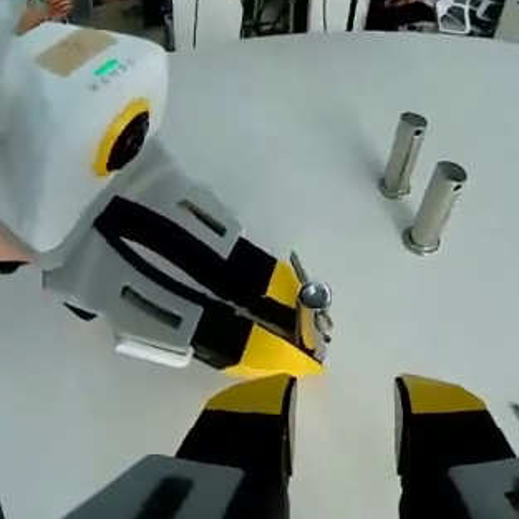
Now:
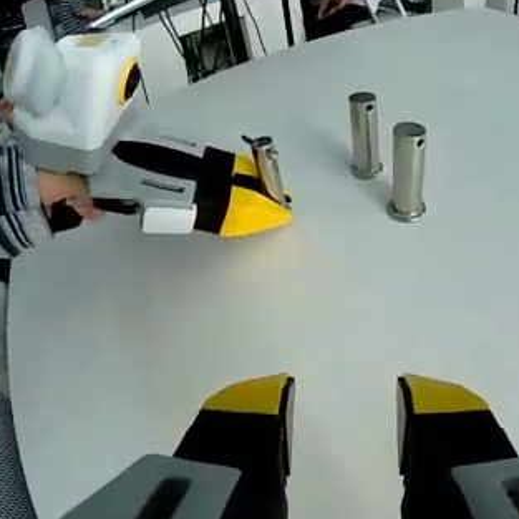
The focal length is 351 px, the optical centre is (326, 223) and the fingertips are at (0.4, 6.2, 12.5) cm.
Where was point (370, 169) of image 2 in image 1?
[397, 190]
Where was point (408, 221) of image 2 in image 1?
[420, 254]
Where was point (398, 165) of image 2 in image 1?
[429, 200]
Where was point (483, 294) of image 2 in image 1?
[469, 346]
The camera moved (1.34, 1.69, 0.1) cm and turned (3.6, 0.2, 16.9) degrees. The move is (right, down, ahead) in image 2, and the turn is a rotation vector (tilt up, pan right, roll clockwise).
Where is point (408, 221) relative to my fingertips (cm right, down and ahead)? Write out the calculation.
Same point in image 1: (420, 254)
Lens distortion: small
With the camera's turn undone = (420, 254) rotated by (-3.6, -0.2, -16.9) degrees = (427, 247)
Shift in y = 247 − 221 = 26 px
Pixels from centre = 247 − 223 = 24 px
Depth = (focal length × move down − pixels from centre × move ahead) / shift = (351 × 1.69 − 24 × 0.1) / 26 = (593.19 − 2.4) / 26 = 590.79 / 26 = 22.7 cm
Right of the camera = (x − centre x) × depth / focal length = (408 − 326) × 22.7 / 351 = 5.3 cm
Down from the camera = (y − centre y) × depth / focal length = (221 − 223) × 22.7 / 351 = -0.1 cm
From the fingertips = (right, down, depth) − fingertips = (5.3, -0.1, 22.7) − (0.4, 6.2, 12.5) = (4.9, -6.3, 10.2) cm
Would closing now pinch that exact spot? no
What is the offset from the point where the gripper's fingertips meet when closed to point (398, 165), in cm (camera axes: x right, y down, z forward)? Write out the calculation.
Same point in image 1: (429, 200)
Lens distortion: small
With the camera's turn undone = (429, 200) rotated by (-3.6, -0.2, -16.9) degrees = (419, 193)
Shift in y = 193 − 165 = 28 px
Pixels from centre = 193 − 223 = -30 px
Depth = (focal length × move down − pixels from centre × move ahead) / shift = (351 × 1.69 − (-30) × 0.1) / 28 = (593.19 − (-3)) / 28 = 596.19 / 28 = 21.3 cm
Right of the camera ≈ 4.5 cm
Down from the camera ≈ -3.6 cm
From the fingertips = (right, down, depth) − fingertips = (4.5, -3.6, 21.3) − (0.4, 6.2, 12.5) = (4.1, -9.8, 8.8) cm
Would closing now pinch that exact spot? no
